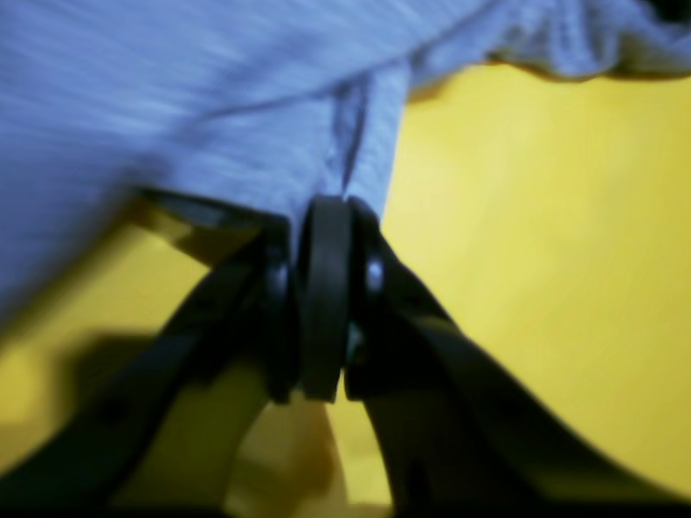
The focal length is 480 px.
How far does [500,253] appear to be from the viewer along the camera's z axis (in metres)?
0.16

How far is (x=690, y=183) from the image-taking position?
0.628 feet

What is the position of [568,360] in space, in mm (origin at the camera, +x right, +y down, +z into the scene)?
(77, 35, 170)

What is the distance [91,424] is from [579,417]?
0.16 meters

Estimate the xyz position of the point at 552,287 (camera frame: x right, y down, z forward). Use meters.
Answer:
(0.071, 0.010, 0.169)

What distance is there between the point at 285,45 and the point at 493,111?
7.5cm

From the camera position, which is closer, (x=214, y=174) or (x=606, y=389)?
(x=214, y=174)

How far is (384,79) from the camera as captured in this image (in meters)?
0.14

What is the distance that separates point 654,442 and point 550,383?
50 millimetres

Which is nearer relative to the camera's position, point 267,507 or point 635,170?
point 267,507

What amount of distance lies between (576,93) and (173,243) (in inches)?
5.79

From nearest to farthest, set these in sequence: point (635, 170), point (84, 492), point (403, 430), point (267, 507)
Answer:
point (84, 492) → point (403, 430) → point (267, 507) → point (635, 170)

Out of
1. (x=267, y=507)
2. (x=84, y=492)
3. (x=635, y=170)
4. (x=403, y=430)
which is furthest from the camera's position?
(x=635, y=170)

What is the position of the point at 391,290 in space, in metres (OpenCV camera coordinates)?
(0.009, 0.006, 0.091)

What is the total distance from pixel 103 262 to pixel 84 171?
0.086 ft

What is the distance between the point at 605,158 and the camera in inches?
6.99

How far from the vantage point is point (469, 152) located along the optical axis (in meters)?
0.16

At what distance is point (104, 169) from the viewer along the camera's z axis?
0.351ft

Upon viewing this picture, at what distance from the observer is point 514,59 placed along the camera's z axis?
164 mm

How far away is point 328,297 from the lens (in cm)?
9.6

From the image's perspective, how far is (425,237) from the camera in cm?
15.2

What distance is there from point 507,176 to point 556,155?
2.2 centimetres

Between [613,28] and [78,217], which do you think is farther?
[613,28]
